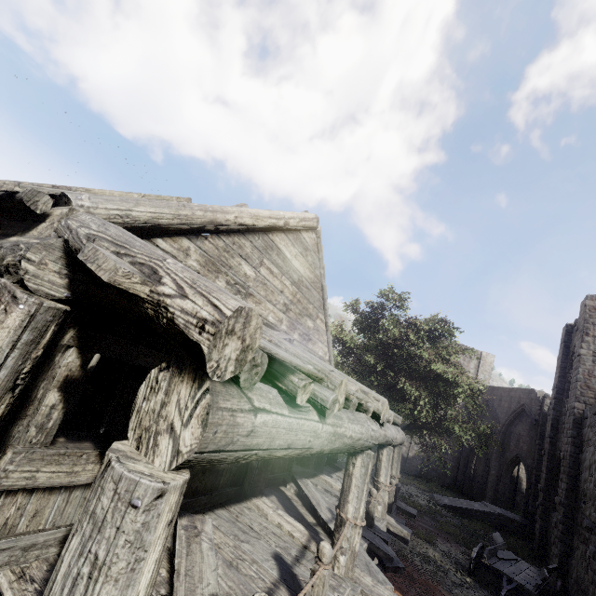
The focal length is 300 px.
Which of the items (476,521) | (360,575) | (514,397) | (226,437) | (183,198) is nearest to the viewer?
(226,437)

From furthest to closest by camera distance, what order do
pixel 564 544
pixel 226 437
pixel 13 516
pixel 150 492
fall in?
pixel 564 544 → pixel 13 516 → pixel 226 437 → pixel 150 492

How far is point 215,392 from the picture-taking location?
1.64 m

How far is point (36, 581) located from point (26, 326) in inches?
89.4

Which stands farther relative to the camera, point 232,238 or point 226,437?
point 232,238

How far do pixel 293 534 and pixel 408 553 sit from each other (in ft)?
30.8

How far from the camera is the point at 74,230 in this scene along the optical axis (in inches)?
101

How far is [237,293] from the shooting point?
5.44m

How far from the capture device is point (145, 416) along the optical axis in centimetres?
165

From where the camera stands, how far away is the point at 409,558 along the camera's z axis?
10.9m

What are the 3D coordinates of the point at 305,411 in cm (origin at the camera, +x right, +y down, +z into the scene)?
(8, 111, 293)

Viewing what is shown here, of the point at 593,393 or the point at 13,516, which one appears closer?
the point at 13,516

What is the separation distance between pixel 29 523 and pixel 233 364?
9.65 feet

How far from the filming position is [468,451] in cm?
2798

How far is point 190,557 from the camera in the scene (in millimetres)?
3389

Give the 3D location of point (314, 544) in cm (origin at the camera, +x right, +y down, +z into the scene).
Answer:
(27, 411, 498)

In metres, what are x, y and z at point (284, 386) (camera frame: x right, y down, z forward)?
(-0.13, 0.84, 2.85)

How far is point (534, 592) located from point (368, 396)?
35.5 feet

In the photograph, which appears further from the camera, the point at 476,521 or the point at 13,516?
the point at 476,521

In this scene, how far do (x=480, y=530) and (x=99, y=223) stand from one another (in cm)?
2355

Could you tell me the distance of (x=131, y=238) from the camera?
2367 mm

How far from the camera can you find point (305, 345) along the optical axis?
8.02 m

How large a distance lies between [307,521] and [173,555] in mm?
3430
